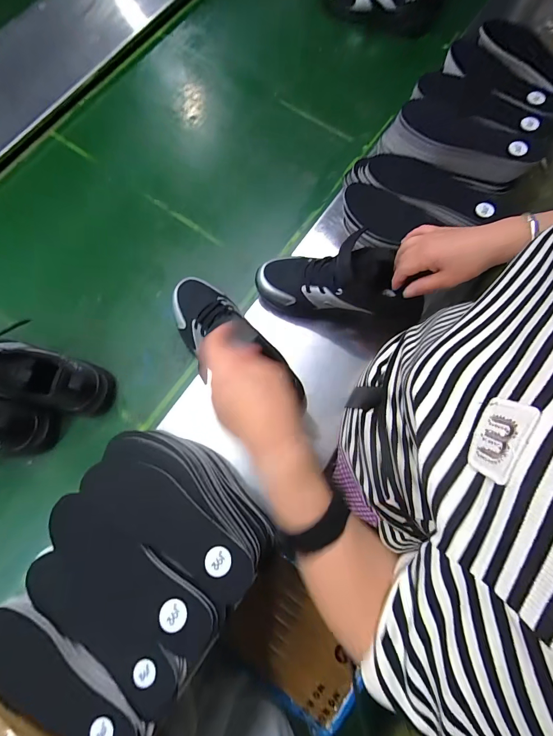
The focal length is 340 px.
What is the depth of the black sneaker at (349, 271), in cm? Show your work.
Opposite edges: (257, 291), (423, 299)
Real size across the view: about 23.6 cm
Size in the image = sqrt((423 - 257)^2 + (299 - 291)^2) = 166 px
Distance from the camera = focal length * real size / size in the image = 340 * 23.6 / 166 = 48.3 cm
